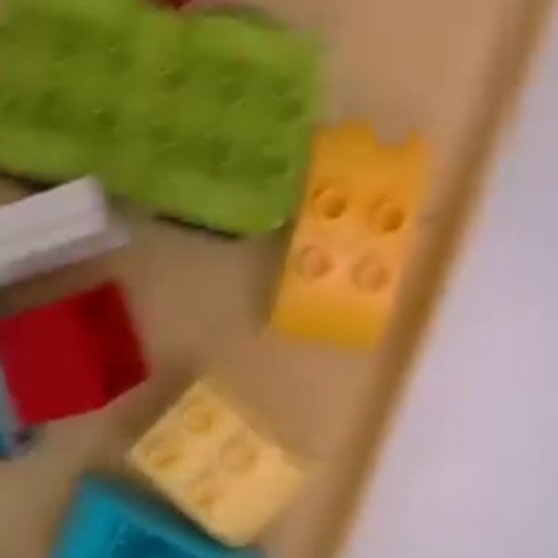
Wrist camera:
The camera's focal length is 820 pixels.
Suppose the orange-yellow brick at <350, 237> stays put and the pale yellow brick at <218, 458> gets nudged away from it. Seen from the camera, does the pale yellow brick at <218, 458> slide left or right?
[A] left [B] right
[A]
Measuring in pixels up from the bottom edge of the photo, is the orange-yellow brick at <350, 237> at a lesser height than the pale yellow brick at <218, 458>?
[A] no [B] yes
[A]
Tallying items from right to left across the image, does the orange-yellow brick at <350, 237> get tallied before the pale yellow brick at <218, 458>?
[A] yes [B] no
[A]
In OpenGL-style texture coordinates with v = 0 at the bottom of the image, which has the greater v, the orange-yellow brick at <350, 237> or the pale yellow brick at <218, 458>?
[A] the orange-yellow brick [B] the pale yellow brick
[A]
